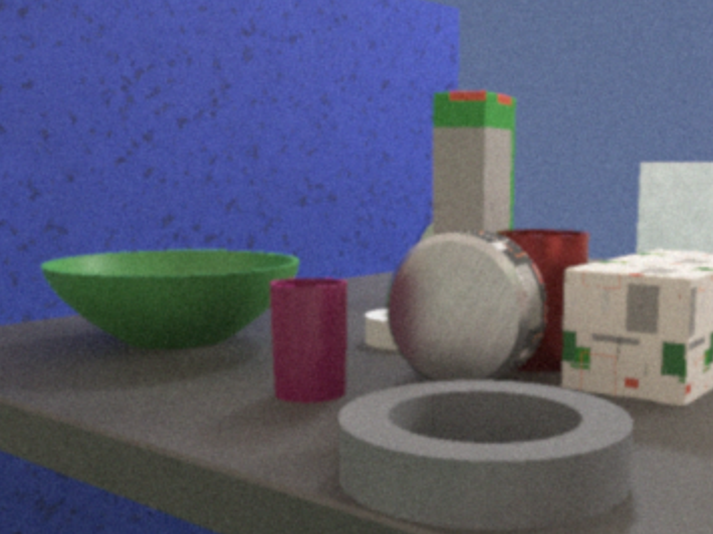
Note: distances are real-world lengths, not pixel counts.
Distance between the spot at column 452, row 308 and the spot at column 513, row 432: 10.8 cm
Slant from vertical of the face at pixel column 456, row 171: 0 deg
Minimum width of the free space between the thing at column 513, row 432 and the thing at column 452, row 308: 6.2 cm
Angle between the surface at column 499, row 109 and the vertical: 0 deg
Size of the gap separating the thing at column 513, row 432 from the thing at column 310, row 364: 7.4 cm
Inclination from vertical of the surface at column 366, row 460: 0 deg
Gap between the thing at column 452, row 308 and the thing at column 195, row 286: 10.2 cm
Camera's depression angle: 6 deg
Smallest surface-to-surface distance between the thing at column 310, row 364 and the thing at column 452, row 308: 2.8 cm
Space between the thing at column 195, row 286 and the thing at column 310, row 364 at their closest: 8.0 cm
